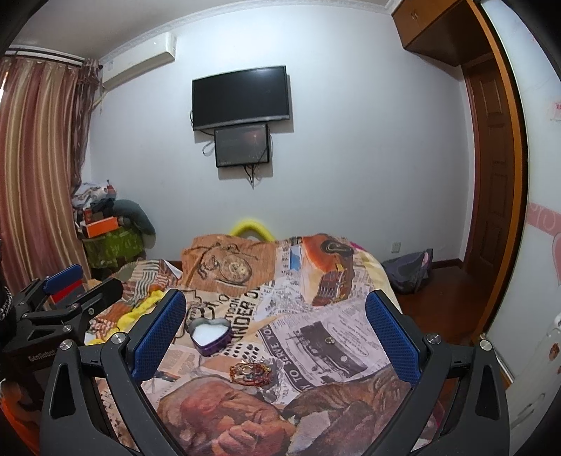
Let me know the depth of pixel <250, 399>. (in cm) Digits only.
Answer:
24.1
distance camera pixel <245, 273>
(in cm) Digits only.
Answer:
83.5
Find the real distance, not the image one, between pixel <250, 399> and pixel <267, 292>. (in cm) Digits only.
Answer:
38.8
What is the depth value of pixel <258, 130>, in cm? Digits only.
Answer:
140.9
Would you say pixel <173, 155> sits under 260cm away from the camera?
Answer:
Yes
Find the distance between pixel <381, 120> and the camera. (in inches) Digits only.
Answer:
53.7
